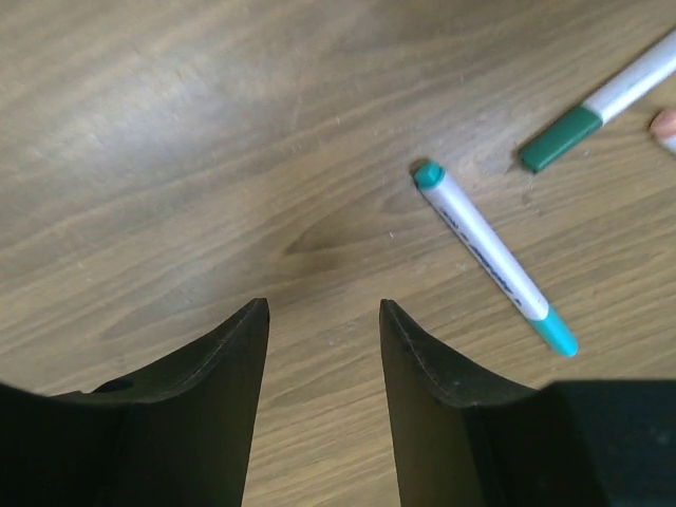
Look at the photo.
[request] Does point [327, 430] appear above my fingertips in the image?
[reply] no
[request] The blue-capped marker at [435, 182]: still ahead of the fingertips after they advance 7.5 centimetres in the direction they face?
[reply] no
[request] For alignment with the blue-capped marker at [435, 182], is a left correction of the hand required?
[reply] no
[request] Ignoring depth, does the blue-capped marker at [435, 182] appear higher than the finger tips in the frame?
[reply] yes
